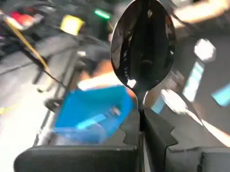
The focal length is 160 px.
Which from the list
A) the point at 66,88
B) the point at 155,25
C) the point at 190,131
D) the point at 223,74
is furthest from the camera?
the point at 66,88

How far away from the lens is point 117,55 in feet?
0.333

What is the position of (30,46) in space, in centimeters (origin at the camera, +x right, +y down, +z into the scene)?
(-110.3, -50.8, 208.6)

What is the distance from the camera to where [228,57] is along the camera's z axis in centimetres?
35.1

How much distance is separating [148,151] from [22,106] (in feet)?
8.978

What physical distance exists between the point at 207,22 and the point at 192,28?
4.1cm

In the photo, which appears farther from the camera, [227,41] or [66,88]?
[66,88]

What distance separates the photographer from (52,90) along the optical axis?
2.286 meters

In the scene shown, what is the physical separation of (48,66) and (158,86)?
280.6 cm

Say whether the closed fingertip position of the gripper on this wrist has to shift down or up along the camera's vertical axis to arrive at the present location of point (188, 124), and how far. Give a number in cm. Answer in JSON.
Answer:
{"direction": "down", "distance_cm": 5.9}

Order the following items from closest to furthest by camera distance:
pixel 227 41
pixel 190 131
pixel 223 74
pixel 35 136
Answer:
pixel 190 131
pixel 223 74
pixel 227 41
pixel 35 136

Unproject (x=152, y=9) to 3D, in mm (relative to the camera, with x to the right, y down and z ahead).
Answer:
(24, -48, 96)

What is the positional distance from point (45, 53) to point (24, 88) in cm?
90.4

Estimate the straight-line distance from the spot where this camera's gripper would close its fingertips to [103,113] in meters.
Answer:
0.335

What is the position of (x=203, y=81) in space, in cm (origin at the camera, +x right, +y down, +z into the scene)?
(20.7, -1.1, 34.6)

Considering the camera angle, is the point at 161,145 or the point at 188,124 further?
the point at 188,124

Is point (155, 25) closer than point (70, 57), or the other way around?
point (155, 25)

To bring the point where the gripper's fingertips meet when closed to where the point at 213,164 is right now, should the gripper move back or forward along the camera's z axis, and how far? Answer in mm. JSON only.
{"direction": "back", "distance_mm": 74}

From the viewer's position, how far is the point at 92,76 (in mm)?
498

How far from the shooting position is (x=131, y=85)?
104 mm

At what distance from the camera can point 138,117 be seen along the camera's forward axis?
0.087 m

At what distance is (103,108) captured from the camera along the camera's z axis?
44.4 centimetres

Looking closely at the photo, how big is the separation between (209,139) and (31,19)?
88.99 inches

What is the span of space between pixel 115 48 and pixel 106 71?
1.373ft

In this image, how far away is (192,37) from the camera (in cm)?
44.6

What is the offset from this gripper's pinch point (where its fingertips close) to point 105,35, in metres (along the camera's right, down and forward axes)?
(-0.034, -0.110, 0.167)

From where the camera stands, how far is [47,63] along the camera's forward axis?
294.3 centimetres
